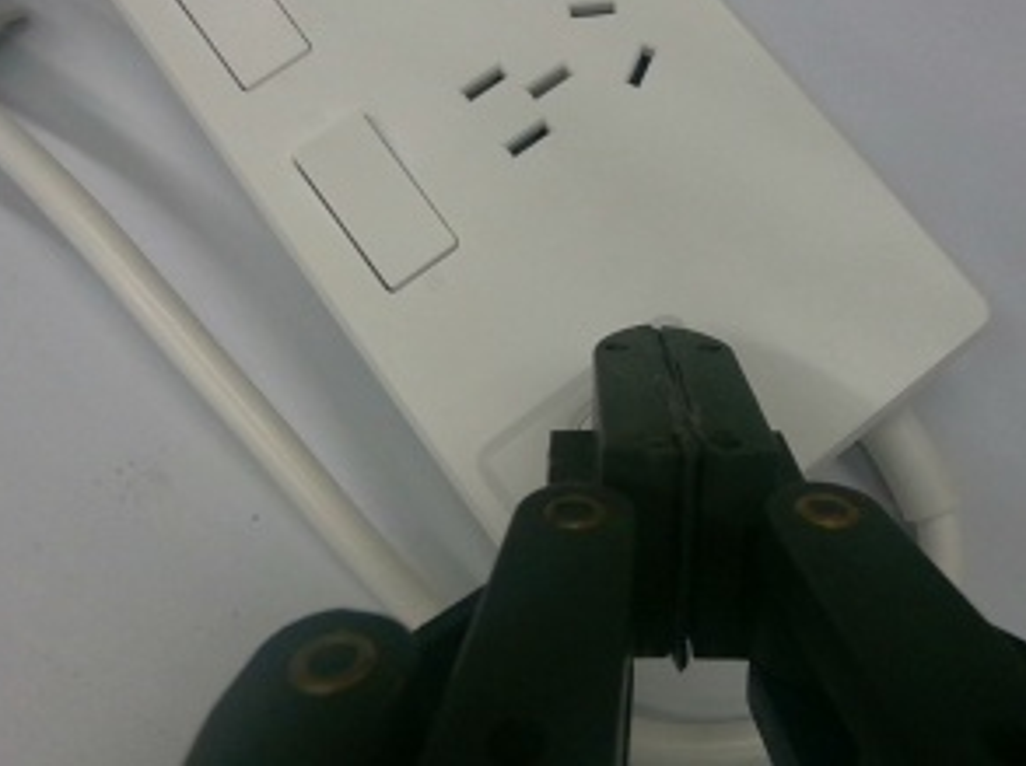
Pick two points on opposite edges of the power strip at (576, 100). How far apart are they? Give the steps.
Actual span ≈ 8.4 cm
Edge pixels: (317, 285), (717, 1)
Span in pixels = sqrt((717 - 317)^2 + (285 - 1)^2) = 491 px
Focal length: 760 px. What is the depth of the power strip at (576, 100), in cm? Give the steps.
Distance from the camera = focal length * actual span / span in pixels = 760 * 8.4 / 491 = 13.0 cm
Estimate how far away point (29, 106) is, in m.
0.15
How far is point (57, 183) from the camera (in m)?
0.12
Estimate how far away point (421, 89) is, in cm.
12.9
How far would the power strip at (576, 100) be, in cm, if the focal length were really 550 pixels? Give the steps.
Distance from the camera = focal length * actual span / span in pixels = 550 * 8.4 / 491 = 9.4 cm
